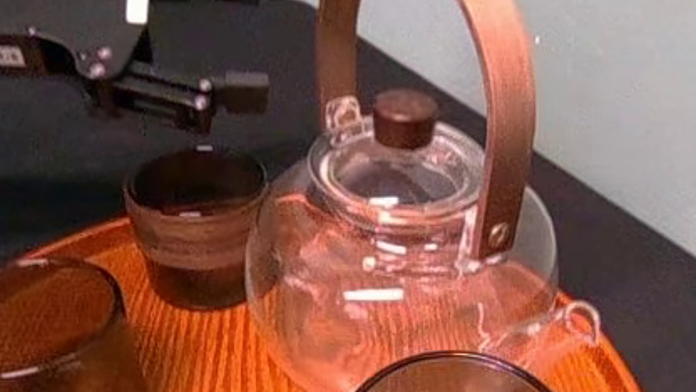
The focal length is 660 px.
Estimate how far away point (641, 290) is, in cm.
38.1
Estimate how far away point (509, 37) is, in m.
0.20
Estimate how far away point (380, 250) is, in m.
0.26
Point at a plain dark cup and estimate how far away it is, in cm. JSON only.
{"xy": [178, 226], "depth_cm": 30.2}
